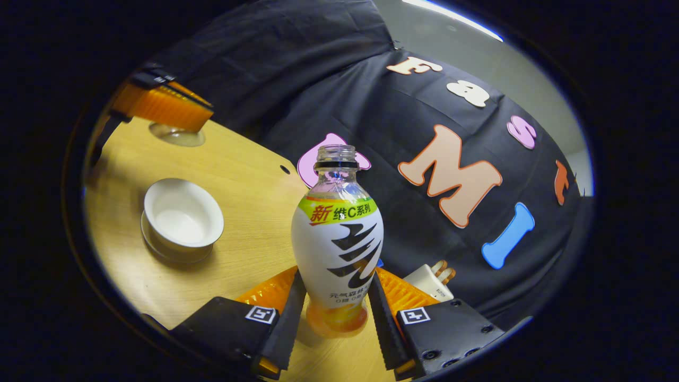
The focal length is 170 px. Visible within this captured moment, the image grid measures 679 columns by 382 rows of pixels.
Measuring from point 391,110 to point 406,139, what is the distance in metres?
0.226

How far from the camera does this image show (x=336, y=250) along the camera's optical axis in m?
0.093

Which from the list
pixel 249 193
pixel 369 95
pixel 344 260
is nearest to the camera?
pixel 344 260

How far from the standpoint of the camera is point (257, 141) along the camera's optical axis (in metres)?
0.899

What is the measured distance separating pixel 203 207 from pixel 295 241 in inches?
5.50

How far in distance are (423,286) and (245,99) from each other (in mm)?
1150

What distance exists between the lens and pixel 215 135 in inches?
16.75

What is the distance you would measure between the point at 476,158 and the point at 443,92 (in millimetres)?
474

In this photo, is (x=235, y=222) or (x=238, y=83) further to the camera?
(x=238, y=83)

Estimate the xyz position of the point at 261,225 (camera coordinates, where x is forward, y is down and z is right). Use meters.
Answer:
(0.312, 0.069, -0.158)

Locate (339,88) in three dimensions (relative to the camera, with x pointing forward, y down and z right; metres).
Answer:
(0.868, -0.754, -0.007)

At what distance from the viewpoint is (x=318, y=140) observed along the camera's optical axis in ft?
2.918

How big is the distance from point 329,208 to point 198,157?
389mm

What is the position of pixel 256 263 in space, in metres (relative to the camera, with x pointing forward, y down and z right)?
(0.218, 0.120, -0.128)

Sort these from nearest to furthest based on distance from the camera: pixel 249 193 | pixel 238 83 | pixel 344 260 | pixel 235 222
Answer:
pixel 344 260 → pixel 235 222 → pixel 249 193 → pixel 238 83

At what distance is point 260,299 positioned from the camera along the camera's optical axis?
84 mm

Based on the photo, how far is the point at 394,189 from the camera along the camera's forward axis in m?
0.689

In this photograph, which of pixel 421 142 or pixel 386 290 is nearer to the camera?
pixel 386 290

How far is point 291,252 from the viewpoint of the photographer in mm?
311

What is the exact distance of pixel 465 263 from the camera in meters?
0.531

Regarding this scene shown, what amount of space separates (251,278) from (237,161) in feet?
1.324

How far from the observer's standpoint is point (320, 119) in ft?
2.914

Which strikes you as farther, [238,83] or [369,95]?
[369,95]
